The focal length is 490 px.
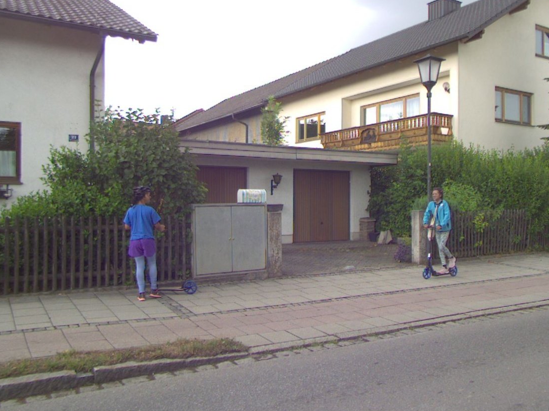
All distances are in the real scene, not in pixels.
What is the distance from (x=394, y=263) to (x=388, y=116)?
10.2 meters

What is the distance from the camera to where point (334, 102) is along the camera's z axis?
23.4 m

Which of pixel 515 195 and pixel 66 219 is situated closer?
pixel 66 219

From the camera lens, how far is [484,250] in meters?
11.6

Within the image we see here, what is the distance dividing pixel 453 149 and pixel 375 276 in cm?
757

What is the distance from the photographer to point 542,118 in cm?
2086

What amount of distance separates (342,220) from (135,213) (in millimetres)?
11159

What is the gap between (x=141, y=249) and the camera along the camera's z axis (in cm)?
656

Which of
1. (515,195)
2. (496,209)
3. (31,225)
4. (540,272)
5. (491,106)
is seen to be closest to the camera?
(31,225)

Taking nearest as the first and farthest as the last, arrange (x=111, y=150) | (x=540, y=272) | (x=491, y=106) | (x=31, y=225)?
(x=31, y=225) → (x=111, y=150) → (x=540, y=272) → (x=491, y=106)

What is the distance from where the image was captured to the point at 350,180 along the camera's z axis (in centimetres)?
1680

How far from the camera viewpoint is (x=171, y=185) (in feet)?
24.8

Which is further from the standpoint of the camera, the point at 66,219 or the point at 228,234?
the point at 228,234

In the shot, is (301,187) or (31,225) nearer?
(31,225)

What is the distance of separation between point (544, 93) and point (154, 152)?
62.7ft

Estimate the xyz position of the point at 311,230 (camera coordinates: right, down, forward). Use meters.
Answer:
(1.21, 0.77, 16.20)

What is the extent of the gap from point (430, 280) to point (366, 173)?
29.9 ft

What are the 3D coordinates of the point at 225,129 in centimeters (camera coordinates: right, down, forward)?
(-334, -498, 3323)

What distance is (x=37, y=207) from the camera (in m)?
6.68

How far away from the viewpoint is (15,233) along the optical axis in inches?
260

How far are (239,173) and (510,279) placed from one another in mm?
8129

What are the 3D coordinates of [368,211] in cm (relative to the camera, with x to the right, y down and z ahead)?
(326, 19, 1736)

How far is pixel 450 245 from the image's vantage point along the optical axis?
9120mm
